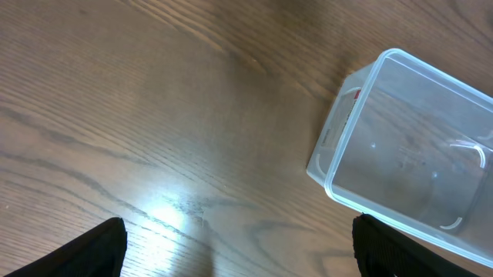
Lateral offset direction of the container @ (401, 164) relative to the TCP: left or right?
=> Right.
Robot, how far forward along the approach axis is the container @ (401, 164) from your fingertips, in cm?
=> 26.2cm.
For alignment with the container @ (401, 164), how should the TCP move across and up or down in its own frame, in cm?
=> 24.1cm right, 13.5cm down.
